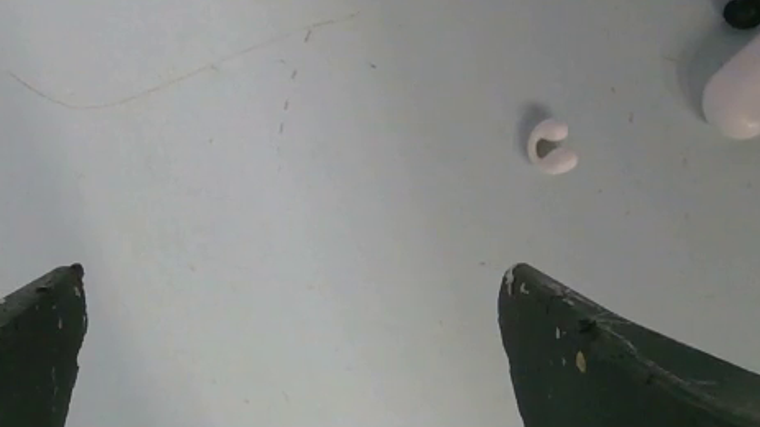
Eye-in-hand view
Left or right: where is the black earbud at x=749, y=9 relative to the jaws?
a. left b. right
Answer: b.
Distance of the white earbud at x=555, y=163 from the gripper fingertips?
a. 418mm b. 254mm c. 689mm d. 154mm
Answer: b.
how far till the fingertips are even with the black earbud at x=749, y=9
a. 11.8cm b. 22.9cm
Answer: b.
